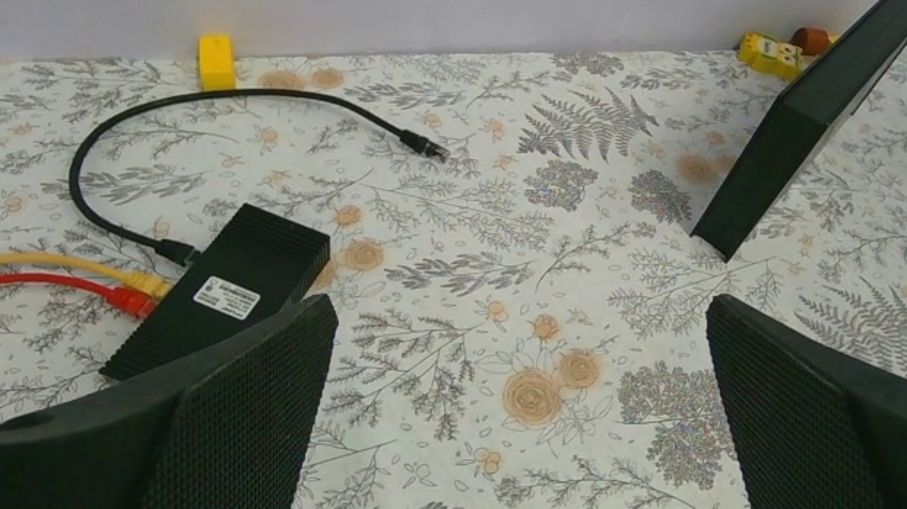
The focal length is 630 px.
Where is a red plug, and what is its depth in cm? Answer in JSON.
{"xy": [126, 299], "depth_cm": 38.6}
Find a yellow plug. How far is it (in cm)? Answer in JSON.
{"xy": [216, 69], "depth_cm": 52.5}
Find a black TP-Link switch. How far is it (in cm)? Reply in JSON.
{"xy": [256, 270], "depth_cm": 40.7}
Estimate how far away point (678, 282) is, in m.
0.505
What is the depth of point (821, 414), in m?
0.092
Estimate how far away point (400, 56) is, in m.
0.616
